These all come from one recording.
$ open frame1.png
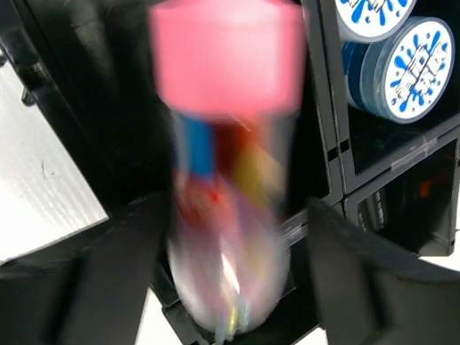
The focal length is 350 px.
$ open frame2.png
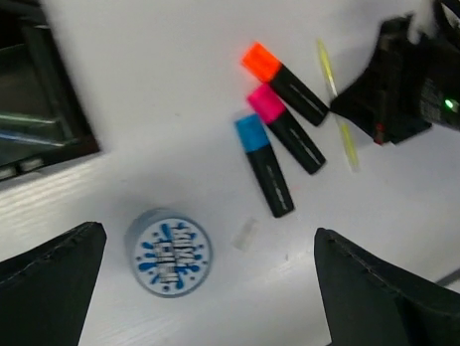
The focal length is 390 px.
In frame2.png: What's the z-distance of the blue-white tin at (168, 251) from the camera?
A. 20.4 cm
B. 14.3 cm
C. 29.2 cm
C
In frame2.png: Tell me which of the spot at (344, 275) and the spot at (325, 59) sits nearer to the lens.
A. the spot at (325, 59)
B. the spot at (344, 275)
B
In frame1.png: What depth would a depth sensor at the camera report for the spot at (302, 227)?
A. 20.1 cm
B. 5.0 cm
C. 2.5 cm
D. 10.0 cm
A
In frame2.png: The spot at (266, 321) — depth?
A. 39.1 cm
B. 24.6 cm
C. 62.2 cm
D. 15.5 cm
A
